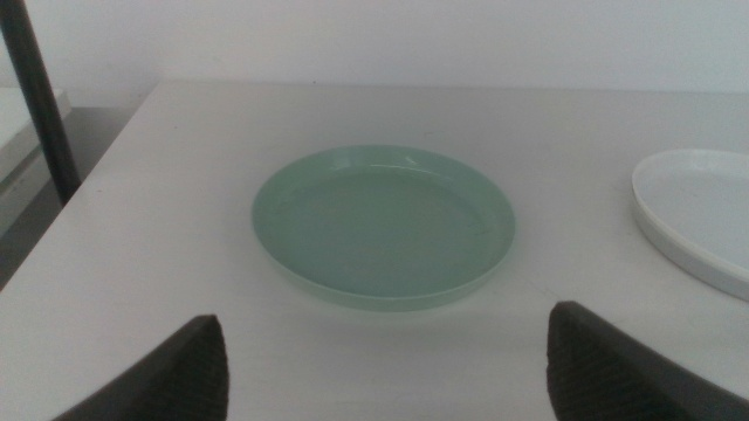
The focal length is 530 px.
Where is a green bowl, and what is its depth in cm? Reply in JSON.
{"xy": [385, 226], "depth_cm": 38.0}
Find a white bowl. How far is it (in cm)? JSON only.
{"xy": [701, 216], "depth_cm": 40.4}
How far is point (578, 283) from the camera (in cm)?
34.0
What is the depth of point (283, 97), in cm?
57.9
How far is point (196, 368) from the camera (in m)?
0.099
